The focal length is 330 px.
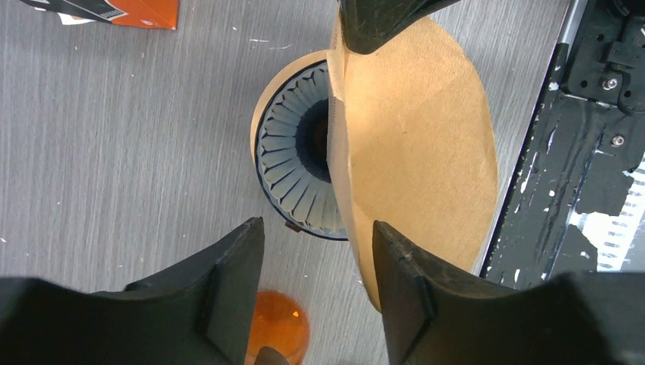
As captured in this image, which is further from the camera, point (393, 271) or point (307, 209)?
point (307, 209)

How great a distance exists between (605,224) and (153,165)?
451 mm

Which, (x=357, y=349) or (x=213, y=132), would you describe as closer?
(x=213, y=132)

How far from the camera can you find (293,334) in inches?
12.43

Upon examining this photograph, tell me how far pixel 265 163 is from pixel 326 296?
0.218m

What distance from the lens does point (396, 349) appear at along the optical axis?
0.098 metres

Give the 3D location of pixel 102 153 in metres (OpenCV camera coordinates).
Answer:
(-0.220, -0.031, 0.325)

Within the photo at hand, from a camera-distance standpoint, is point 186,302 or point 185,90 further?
point 185,90

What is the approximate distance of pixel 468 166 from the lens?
0.145m

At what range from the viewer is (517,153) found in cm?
31.4

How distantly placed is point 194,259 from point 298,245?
0.801ft

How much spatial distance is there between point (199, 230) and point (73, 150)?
0.148 meters

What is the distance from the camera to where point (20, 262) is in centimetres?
34.7

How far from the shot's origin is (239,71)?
30.9 cm

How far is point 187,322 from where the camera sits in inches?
2.51

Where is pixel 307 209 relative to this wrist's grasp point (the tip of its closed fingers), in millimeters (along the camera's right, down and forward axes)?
(-6, -4, 38)

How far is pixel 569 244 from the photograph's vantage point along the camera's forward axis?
32.5 cm

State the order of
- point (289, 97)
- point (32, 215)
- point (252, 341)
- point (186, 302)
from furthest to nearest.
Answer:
point (32, 215)
point (252, 341)
point (289, 97)
point (186, 302)

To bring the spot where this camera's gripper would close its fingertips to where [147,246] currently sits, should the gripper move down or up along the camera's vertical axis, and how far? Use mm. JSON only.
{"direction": "down", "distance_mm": 47}

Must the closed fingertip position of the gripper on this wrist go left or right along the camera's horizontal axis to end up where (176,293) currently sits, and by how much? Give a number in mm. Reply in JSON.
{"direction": "left", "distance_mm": 26}

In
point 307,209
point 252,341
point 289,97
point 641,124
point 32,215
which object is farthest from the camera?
point 32,215

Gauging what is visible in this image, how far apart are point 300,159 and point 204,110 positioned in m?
0.159

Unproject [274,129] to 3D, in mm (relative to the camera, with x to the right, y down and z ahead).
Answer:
(-25, -29, 174)

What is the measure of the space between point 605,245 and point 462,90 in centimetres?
30.2

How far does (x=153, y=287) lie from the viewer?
0.069m

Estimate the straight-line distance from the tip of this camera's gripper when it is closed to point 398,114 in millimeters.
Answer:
63

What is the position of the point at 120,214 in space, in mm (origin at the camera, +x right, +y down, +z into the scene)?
(-207, 30, 335)
